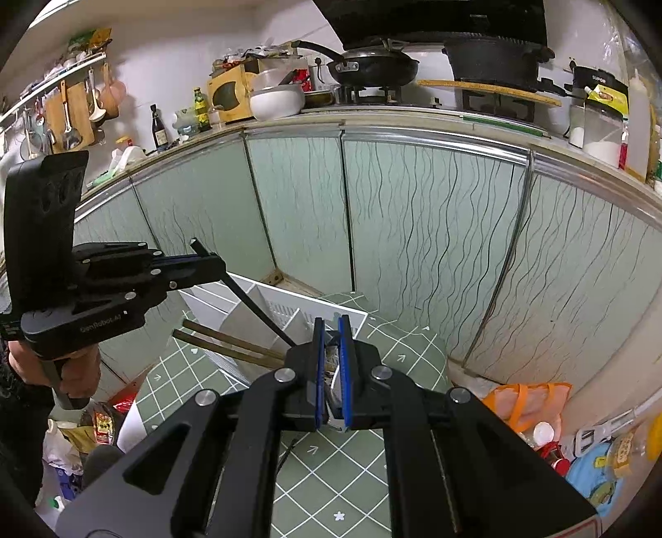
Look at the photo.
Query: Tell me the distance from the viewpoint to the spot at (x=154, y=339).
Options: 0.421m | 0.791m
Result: 0.791m
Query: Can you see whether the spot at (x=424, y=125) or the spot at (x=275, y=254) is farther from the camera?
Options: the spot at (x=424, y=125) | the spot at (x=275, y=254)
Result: the spot at (x=275, y=254)
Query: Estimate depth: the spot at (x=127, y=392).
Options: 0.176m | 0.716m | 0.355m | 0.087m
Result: 0.716m
